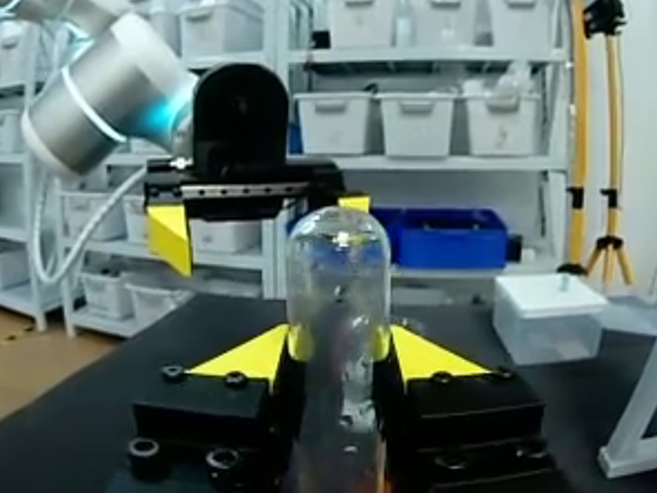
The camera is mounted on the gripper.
The 3D distance between point (x=453, y=52) and point (x=92, y=296) comes to 2.08 m.
The 3D distance between point (x=198, y=258) and point (x=640, y=127) comes to 2.25 m.
The 3D distance between point (x=471, y=263) and point (x=78, y=300) comes to 2.09 m.
Relative to the camera, point (x=92, y=296) sits at a depth of 2.23 m.
Of point (x=471, y=263) and point (x=198, y=258), the camera is farther from point (x=198, y=258).
The camera is separated from point (x=640, y=127) by 1.97 m.
Point (x=78, y=300) sits 2.41 m from the camera.
